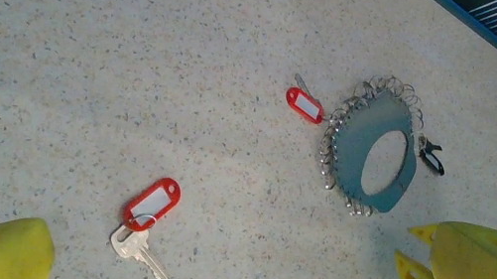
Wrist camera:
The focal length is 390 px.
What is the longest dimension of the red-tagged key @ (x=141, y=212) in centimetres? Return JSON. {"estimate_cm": 4.7}
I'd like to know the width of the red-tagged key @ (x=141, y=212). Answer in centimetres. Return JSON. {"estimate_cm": 2.3}
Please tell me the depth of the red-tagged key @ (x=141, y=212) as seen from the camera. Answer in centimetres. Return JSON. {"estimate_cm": 27.0}
